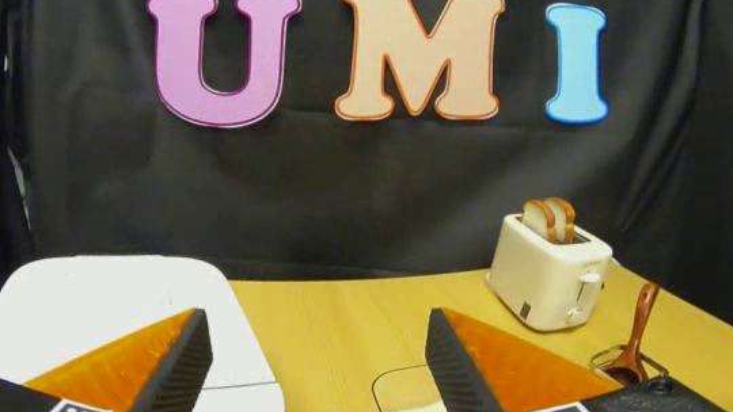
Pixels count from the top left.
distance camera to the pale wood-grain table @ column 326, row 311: 27.0 in.
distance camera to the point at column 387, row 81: 30.2 in.
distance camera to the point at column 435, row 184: 34.1 in.
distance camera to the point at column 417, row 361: 22.9 in.
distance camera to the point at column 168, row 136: 28.9 in.
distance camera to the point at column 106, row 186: 28.5 in.
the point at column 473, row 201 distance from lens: 35.4 in.
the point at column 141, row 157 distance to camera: 28.8 in.
